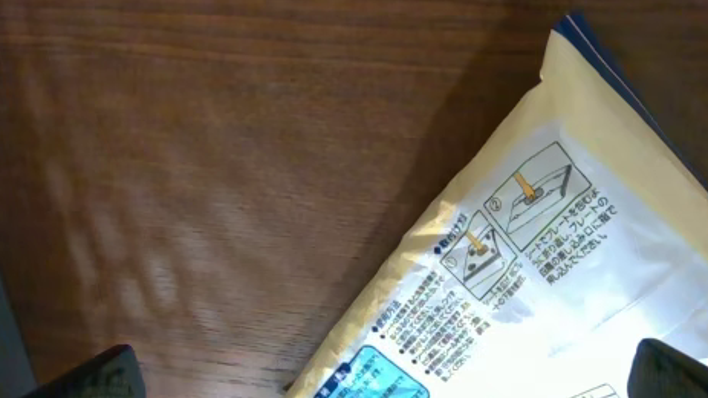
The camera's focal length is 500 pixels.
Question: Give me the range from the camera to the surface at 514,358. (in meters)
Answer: 0.172 meters

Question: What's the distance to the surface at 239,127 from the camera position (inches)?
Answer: 7.9 inches

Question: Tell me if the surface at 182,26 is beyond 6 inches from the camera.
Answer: Yes

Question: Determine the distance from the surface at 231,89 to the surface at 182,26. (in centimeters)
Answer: 2.9 centimeters

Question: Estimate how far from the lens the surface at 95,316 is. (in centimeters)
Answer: 26.5 centimeters

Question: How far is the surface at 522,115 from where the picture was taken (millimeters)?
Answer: 151 millimeters

